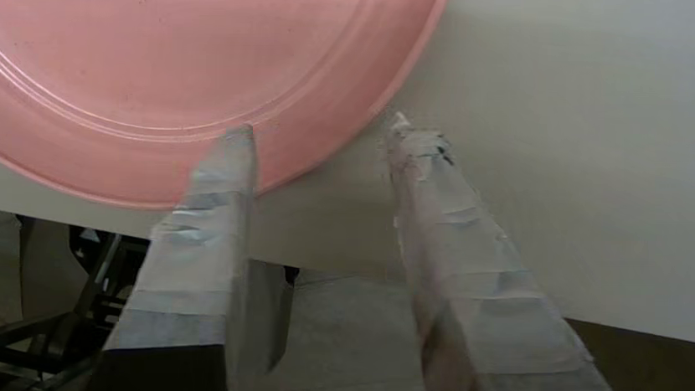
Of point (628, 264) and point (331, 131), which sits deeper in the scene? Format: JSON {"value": "point (628, 264)"}
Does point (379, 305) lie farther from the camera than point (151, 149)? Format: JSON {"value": true}
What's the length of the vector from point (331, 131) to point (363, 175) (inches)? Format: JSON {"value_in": 1.3}
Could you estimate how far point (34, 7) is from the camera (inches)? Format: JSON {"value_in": 6.7}
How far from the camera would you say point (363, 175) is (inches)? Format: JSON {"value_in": 7.8}
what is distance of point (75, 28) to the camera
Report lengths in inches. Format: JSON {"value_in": 6.8}
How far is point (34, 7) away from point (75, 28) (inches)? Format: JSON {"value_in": 0.6}
